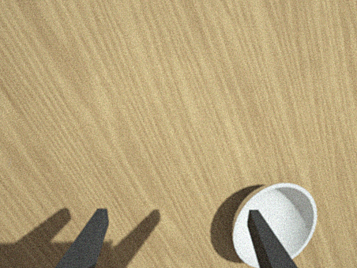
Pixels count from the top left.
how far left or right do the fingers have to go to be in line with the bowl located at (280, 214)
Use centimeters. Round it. Right: 10 centimeters
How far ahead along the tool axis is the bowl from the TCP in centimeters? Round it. ~8 centimeters
